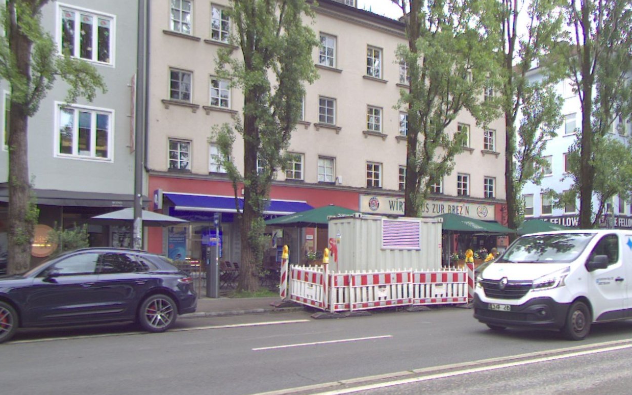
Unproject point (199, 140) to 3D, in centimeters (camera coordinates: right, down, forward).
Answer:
(-524, -244, 2270)

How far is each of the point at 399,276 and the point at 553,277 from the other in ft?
16.9

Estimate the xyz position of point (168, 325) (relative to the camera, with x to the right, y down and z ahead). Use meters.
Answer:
(-3.00, 2.48, 9.92)

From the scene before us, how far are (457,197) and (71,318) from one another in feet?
84.6

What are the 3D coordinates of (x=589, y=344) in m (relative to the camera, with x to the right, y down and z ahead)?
(3.91, 2.03, 7.16)

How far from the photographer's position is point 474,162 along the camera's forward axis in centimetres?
3217

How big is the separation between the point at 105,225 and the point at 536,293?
1760 centimetres

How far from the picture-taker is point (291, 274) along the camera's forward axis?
45.7 feet

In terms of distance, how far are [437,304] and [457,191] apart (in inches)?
705

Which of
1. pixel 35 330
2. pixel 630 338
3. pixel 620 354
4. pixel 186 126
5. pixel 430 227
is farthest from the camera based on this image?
pixel 186 126

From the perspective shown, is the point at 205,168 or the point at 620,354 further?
the point at 205,168

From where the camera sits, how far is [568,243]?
36.5ft

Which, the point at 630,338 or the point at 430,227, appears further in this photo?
the point at 430,227

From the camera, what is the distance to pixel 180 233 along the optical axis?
72.6ft

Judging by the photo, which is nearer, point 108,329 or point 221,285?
point 108,329

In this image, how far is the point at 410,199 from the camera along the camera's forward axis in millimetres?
20916

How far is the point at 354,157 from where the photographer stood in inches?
1072

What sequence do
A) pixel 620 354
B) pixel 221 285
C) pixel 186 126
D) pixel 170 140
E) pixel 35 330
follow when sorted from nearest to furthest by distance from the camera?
1. pixel 620 354
2. pixel 35 330
3. pixel 221 285
4. pixel 186 126
5. pixel 170 140

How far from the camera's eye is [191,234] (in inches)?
1056

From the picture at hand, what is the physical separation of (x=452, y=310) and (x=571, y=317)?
4.49 metres

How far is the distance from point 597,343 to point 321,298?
6.37 metres

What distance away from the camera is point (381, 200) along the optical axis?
28029mm

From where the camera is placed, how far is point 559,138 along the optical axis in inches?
1625
